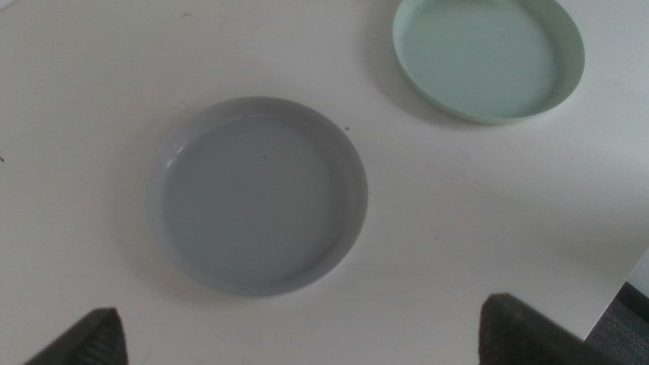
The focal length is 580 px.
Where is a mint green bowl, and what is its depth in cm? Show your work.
Position in the image: (488, 44)
Edges: (393, 24), (583, 71)
Size in pixels = √((583 − 393)² + (71 − 24)²) = 196 px
Physical size ≈ 19.5 cm
Distance = focal length × physical size ÷ size in pixels = 580 × 19.5 ÷ 196 = 57.7 cm
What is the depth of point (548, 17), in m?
0.625
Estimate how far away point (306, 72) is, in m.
0.596
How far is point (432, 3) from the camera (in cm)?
64.6
